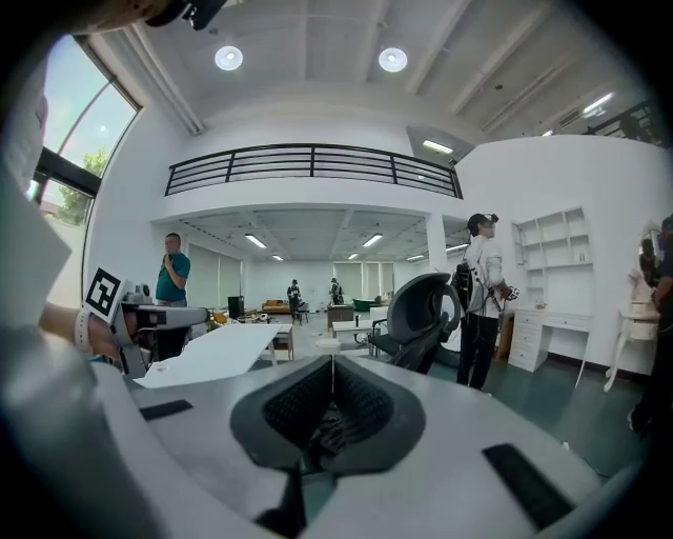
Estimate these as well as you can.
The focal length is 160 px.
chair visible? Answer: Yes
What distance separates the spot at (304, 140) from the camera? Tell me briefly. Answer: Roughly 8.1 ft from the viewpoint.
